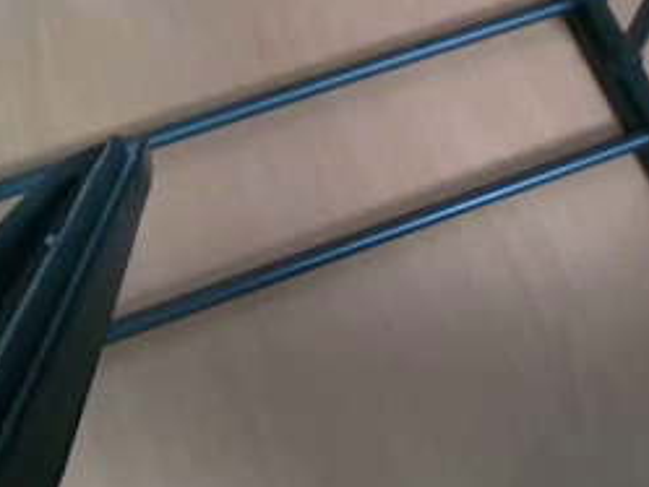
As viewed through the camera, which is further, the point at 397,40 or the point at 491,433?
the point at 397,40

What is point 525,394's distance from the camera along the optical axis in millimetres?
740

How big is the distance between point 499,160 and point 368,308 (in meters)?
0.194

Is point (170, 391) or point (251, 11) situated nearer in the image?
point (170, 391)

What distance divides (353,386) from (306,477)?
0.085 metres

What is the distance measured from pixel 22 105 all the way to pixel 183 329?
11.11 inches

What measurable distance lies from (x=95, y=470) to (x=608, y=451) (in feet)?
1.424

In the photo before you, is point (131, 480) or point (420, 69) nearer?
point (131, 480)

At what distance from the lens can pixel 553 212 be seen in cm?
79.2

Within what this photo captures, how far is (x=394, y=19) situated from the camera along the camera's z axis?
2.841 ft

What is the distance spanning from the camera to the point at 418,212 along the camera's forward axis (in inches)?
30.85

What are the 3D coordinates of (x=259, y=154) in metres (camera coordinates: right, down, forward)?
(-0.061, -0.086, 0.823)

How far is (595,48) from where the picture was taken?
83.1 cm

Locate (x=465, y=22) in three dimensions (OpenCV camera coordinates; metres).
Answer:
(0.146, -0.231, 0.864)

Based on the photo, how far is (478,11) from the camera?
86.7cm

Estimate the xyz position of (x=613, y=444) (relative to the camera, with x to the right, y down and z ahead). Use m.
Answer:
(0.250, 0.173, 0.725)

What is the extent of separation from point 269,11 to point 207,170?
187 millimetres

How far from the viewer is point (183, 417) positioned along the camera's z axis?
74.7 centimetres

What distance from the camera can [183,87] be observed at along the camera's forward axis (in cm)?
84.9

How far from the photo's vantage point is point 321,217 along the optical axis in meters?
0.800

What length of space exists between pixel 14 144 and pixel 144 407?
0.288m
